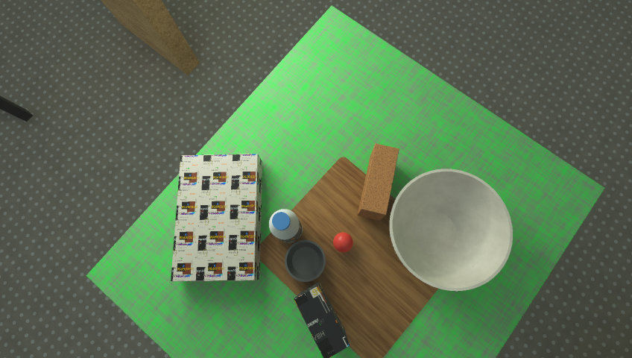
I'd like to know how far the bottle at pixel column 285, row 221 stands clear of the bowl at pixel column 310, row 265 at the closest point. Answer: 0.5 cm
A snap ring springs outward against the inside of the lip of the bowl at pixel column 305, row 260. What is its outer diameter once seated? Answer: 7.3 cm
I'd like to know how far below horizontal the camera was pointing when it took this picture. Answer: 76°
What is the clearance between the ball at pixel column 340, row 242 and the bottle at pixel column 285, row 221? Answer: 6.7 cm
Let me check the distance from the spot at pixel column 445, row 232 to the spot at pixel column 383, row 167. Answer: 19.6 cm
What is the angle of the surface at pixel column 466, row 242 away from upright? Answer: 42°
